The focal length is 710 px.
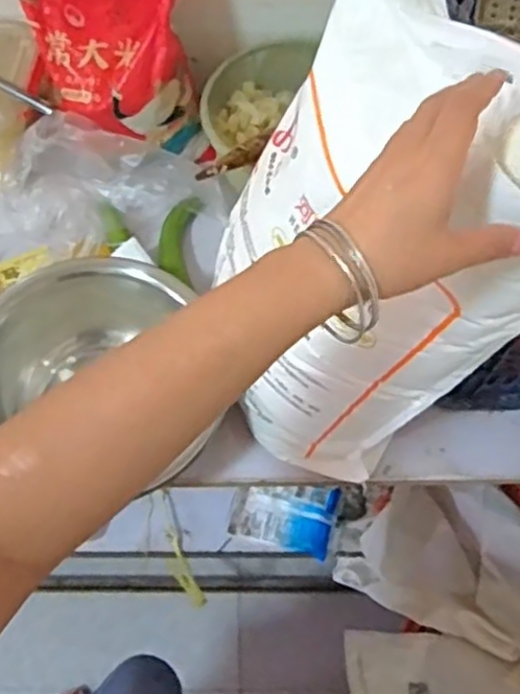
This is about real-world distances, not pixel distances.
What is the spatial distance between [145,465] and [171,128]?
27.30 inches

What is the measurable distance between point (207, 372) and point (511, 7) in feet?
2.196

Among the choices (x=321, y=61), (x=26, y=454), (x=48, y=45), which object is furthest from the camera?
(x=48, y=45)

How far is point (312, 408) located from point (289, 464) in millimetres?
125

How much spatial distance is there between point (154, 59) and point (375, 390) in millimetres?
495

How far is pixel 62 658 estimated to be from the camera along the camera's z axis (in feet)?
4.516

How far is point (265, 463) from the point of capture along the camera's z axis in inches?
31.24

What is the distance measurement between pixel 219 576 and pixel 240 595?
0.062 meters

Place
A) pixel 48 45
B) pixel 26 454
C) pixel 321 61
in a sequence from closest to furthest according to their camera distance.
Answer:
pixel 26 454
pixel 321 61
pixel 48 45

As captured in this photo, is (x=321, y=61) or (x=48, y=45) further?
(x=48, y=45)

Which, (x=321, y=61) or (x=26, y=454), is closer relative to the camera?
(x=26, y=454)

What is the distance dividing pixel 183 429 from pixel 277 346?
0.061m

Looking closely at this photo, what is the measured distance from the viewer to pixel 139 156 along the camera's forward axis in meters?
0.853

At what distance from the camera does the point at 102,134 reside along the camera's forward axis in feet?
2.750

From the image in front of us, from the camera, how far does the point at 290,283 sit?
1.123 feet

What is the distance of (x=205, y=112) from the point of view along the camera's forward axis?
93.8 centimetres

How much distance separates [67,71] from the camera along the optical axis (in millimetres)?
844

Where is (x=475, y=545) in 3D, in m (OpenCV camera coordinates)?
(0.302, 0.279, 1.047)

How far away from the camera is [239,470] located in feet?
2.594

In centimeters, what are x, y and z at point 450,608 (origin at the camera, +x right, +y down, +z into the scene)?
(25.0, 34.7, 98.2)

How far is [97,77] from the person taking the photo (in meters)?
0.848

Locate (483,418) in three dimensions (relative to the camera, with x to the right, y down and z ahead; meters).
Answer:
(0.258, 0.082, 0.854)
